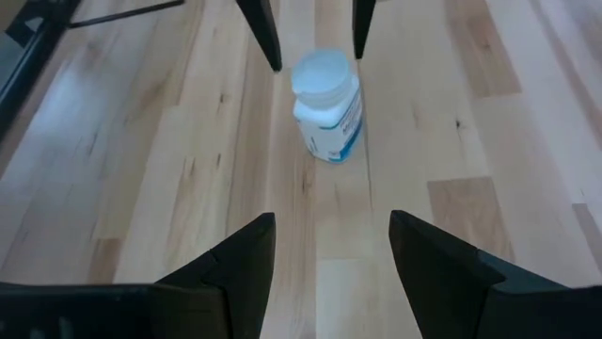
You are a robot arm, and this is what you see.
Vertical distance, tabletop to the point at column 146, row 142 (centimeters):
0.0
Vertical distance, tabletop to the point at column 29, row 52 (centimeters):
2.0
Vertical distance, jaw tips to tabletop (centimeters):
12.1
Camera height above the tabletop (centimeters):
22.7
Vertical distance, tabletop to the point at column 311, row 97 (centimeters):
7.5
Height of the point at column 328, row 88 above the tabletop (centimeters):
8.1
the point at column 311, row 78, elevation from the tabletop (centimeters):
8.1
